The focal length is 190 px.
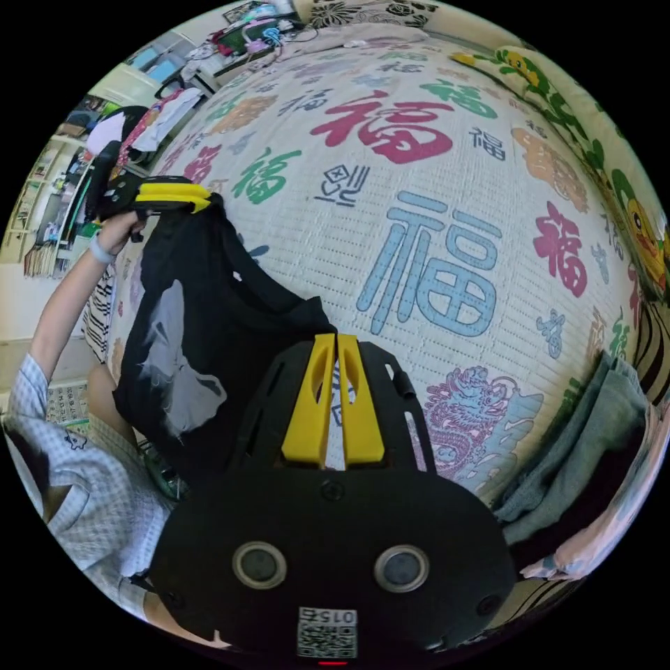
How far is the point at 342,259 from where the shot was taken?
0.223m

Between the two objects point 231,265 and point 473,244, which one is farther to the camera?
point 231,265

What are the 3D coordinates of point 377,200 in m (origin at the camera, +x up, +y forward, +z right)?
(0.175, 0.208, 0.054)

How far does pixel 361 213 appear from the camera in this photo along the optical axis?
0.214 meters

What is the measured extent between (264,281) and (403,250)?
17.8 cm

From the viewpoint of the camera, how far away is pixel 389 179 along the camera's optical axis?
0.662 ft

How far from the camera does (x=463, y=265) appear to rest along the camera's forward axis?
0.188 metres

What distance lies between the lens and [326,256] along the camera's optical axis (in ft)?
0.747

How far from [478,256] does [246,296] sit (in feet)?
0.983

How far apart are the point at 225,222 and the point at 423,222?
0.292 m

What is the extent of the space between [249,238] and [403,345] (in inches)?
10.29

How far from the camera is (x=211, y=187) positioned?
0.272 m

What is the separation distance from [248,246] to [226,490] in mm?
296

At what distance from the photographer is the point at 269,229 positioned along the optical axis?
0.806ft

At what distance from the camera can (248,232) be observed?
0.834 feet

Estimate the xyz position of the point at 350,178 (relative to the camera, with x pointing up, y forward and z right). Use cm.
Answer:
(22.0, 21.4, 2.2)

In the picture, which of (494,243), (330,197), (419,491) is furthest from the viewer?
(330,197)

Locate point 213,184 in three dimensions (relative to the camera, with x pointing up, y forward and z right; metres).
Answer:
(0.307, 0.271, -0.240)

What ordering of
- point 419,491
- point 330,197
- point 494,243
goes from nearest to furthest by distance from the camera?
point 419,491 < point 494,243 < point 330,197

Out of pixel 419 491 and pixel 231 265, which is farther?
pixel 231 265

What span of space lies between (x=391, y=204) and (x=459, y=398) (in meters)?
0.248

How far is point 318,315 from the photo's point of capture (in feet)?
0.738
